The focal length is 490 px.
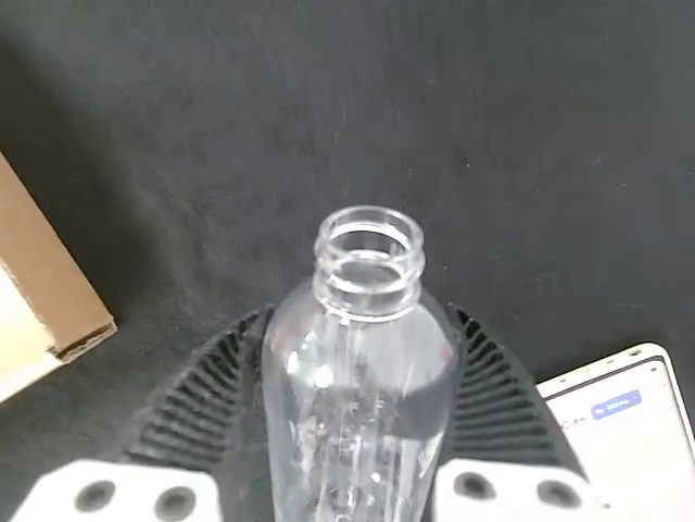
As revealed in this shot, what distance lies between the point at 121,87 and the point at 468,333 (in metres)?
0.176

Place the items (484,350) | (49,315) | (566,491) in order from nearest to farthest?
(566,491)
(484,350)
(49,315)

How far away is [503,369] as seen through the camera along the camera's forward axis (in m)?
0.107

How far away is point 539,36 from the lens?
0.685ft

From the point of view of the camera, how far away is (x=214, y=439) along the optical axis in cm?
9.2

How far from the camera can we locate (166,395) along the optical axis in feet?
0.318

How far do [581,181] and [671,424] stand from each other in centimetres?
12.6

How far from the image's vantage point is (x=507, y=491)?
2.93 inches

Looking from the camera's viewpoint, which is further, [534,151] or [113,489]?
[534,151]

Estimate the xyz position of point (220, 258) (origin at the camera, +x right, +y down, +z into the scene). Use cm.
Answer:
(-5.4, 0.1, 22.1)

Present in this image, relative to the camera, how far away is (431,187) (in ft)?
0.713

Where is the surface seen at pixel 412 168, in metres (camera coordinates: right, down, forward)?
(0.031, -0.038, 0.216)

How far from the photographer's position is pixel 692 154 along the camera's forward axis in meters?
0.217

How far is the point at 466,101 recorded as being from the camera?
0.697 feet

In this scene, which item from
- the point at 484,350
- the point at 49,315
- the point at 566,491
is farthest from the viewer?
the point at 49,315

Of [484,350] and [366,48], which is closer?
[484,350]

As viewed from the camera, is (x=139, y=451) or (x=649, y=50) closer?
(x=139, y=451)

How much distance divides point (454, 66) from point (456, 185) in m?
0.050

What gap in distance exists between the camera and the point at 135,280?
0.221 metres

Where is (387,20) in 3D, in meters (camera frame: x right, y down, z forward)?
(0.019, -0.098, 0.207)

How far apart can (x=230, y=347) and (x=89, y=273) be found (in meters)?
0.137

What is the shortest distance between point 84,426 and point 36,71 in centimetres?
15.9

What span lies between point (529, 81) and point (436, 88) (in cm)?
4.0
